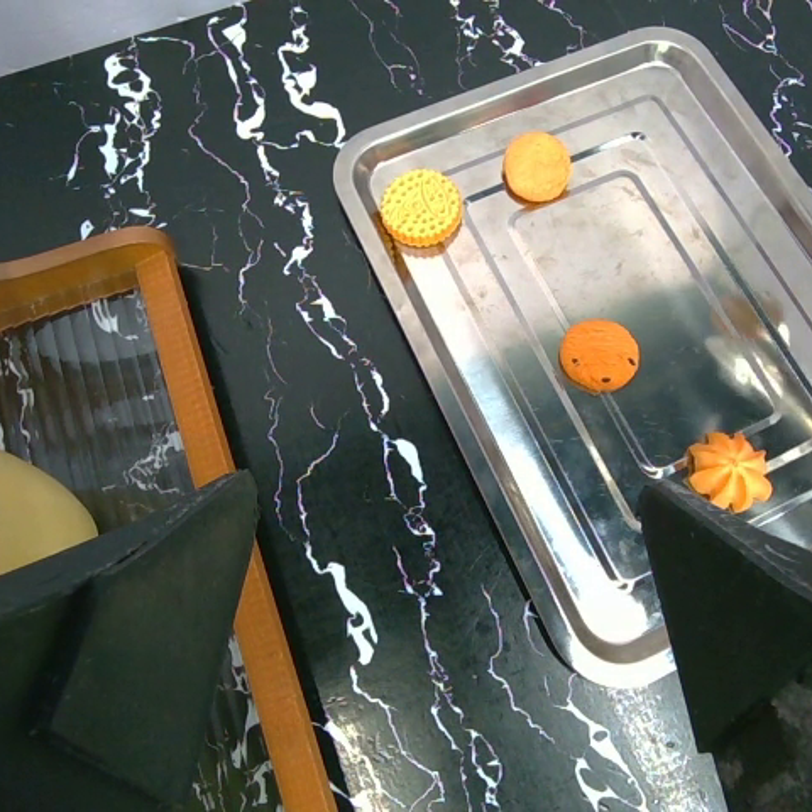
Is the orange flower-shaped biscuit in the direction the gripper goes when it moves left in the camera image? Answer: No.
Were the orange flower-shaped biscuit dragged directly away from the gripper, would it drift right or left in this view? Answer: Right.
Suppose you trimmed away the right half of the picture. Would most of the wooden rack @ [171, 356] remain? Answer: Yes.
